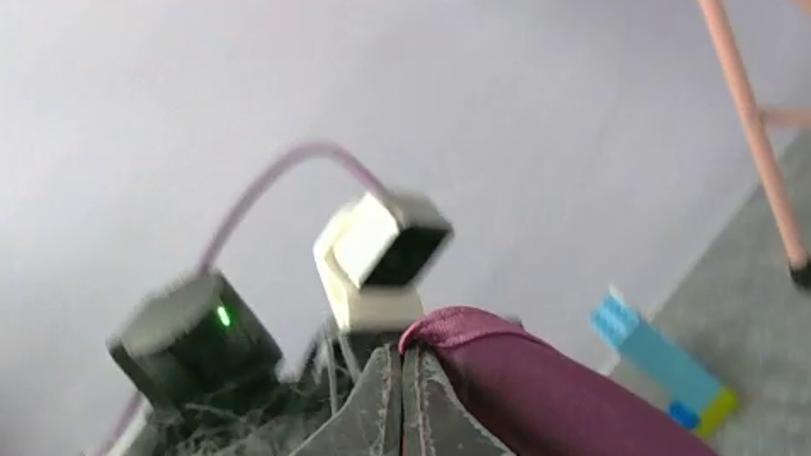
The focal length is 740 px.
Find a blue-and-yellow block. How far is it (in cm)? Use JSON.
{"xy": [704, 400], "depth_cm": 58.2}
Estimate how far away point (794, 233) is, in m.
0.578
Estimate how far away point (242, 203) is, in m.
0.757
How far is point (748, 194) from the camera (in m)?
0.761
